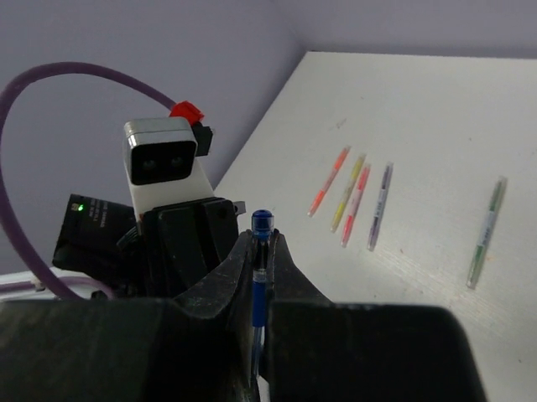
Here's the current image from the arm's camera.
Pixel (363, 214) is 0.0 cm above the table.
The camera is 46.4 cm above the table.
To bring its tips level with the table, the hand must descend 35.8 cm.
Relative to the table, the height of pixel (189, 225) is 34.4 cm.
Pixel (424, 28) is 5.2 cm above the table.
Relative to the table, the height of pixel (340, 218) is 0.0 cm.
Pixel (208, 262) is 32.6 cm above the table.
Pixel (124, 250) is 34.1 cm above the table.
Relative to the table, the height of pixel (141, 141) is 39.5 cm.
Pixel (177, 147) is 37.4 cm above the table.
